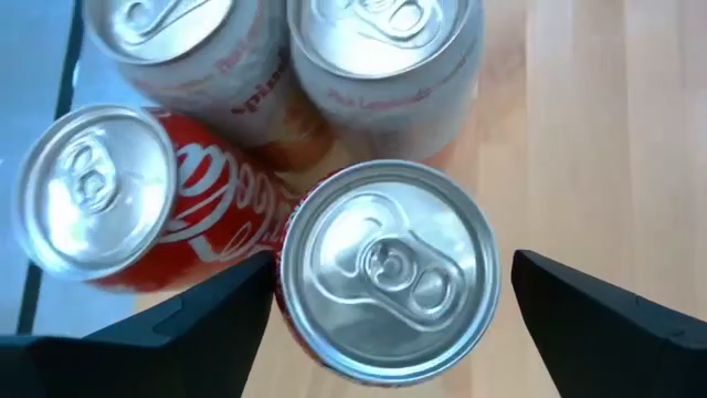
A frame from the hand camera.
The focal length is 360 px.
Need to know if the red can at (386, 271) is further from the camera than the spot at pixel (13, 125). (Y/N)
N
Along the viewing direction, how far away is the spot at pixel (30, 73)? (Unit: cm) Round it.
147
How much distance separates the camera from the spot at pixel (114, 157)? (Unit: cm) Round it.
11
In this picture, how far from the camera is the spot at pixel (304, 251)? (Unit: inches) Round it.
4
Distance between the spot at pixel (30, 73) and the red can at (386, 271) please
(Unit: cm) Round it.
201
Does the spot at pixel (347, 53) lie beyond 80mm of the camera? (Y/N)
Y
